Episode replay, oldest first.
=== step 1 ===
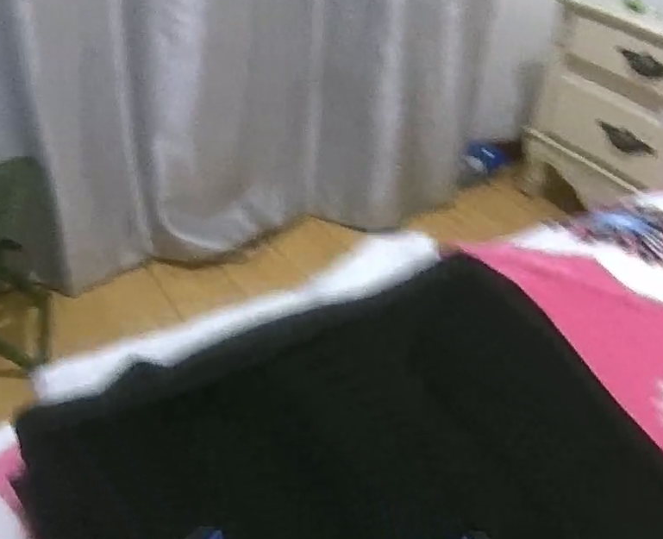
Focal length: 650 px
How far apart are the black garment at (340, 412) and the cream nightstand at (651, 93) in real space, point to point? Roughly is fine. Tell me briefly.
My estimate is 128 cm.
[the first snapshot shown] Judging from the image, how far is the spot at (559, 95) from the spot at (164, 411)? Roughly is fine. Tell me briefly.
Approximately 143 cm.
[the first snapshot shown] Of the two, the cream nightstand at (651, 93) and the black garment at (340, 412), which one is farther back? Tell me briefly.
It would be the cream nightstand.
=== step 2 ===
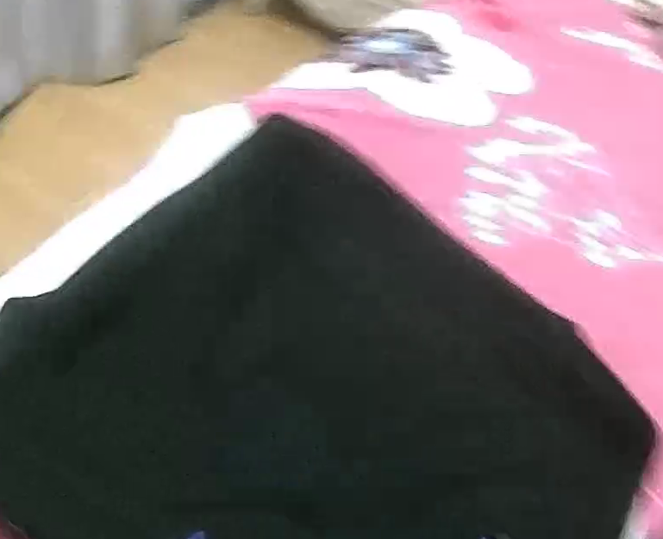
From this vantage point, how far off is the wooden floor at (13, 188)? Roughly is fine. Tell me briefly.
Estimated at 104 cm.
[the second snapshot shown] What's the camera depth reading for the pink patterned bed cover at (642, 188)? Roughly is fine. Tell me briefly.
51 cm or so.
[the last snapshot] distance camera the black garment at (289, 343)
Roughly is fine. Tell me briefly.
It's roughly 26 cm from the lens.
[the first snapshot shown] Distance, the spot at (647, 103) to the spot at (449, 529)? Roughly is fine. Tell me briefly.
Roughly 130 cm.
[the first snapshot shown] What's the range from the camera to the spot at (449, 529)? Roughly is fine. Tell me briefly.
Close to 21 cm.
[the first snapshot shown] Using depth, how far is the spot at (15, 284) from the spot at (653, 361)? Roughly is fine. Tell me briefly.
Approximately 111 cm.
